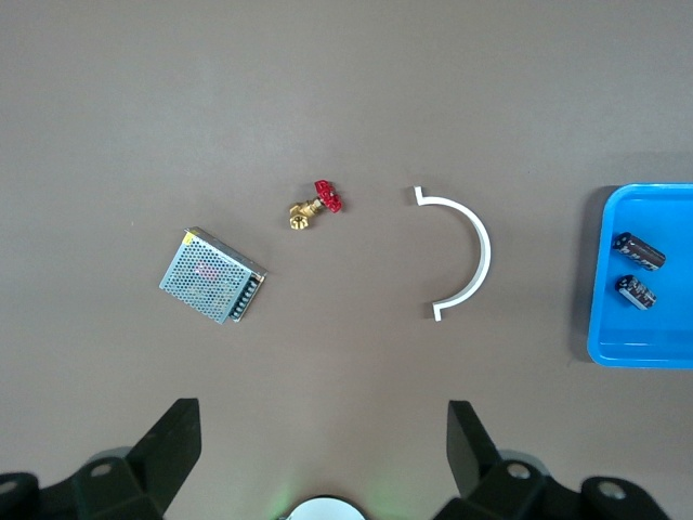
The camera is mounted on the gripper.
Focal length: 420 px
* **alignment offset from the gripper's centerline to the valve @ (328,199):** left by 2 centimetres, up by 11 centimetres
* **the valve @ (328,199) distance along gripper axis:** 42 centimetres
